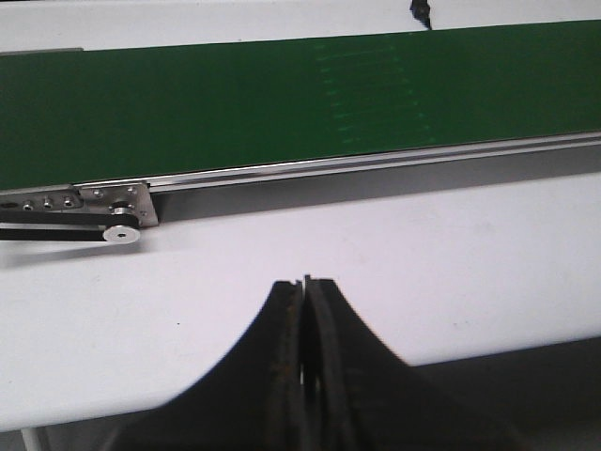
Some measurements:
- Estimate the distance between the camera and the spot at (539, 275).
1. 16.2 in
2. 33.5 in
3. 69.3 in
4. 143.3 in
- 1
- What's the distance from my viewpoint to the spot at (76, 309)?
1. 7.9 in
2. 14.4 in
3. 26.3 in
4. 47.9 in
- 2
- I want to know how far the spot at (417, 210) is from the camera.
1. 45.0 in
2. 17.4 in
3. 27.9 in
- 2
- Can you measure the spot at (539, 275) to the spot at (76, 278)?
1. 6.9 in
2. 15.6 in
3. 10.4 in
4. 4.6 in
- 2
